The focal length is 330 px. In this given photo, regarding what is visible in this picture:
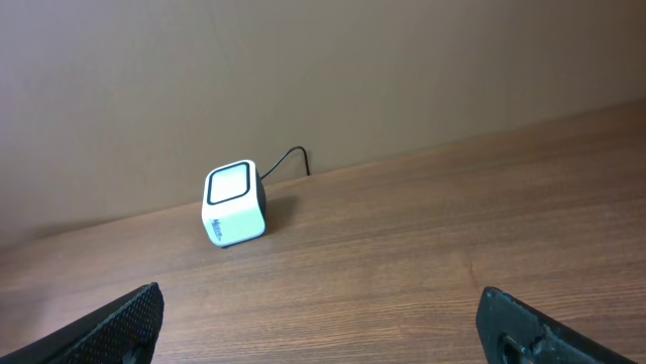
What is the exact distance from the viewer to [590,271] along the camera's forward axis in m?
0.285

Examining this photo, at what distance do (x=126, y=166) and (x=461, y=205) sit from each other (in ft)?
2.098

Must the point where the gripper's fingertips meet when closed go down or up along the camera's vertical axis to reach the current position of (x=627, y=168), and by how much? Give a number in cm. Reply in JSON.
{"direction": "up", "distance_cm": 5.0}

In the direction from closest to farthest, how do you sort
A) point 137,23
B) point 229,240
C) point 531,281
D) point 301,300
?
point 531,281 → point 301,300 → point 229,240 → point 137,23

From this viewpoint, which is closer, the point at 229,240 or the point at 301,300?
the point at 301,300

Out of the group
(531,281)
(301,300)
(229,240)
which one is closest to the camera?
(531,281)

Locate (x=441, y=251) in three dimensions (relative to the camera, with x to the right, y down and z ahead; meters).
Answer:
(0.134, 0.078, 0.360)

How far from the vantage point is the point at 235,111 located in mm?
602

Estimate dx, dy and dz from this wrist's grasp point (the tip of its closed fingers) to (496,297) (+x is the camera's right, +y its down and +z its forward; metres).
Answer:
(0.046, -0.004, -0.009)

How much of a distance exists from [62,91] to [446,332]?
2.428ft

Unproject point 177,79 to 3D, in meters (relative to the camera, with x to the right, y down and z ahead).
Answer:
(-0.255, -0.181, 0.582)

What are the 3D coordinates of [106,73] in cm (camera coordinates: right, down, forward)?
(-38.5, -19.4, 58.5)

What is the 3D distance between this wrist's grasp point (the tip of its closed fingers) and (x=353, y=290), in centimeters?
26.8

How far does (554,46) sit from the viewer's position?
507 millimetres

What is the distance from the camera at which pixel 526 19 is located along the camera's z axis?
0.494 m

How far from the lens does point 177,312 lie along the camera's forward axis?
397 millimetres

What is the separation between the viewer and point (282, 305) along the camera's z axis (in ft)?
1.175

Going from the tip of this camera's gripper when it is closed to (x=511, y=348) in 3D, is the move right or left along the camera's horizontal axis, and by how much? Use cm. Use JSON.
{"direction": "right", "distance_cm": 4.7}

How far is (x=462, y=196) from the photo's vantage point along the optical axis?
1.442 feet

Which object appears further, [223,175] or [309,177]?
[309,177]

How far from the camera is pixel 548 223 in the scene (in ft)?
1.147

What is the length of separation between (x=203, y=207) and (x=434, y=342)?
0.368 metres

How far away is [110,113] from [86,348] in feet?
2.231

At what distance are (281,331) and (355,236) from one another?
155mm

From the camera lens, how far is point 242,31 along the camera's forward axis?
1.756ft

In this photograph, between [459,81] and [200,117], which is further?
[200,117]

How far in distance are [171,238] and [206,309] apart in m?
0.238
